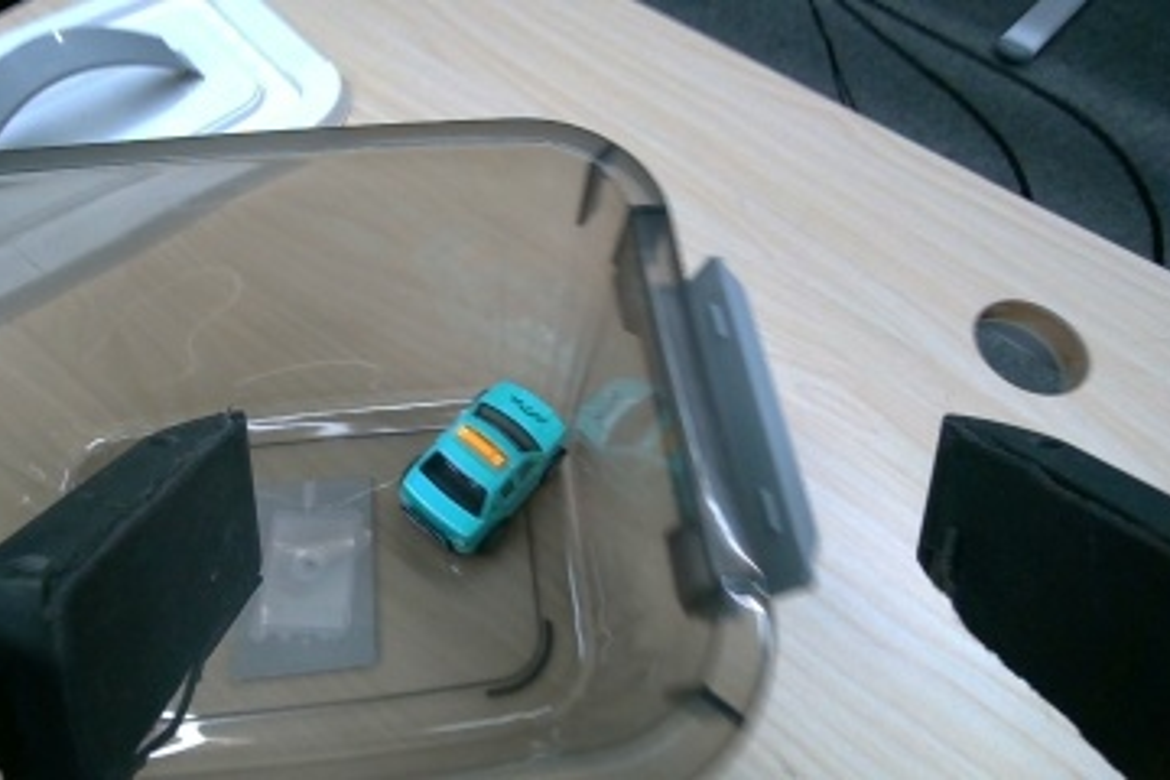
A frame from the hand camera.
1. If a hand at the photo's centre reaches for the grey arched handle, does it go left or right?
left
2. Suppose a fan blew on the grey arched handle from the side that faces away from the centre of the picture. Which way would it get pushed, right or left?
right
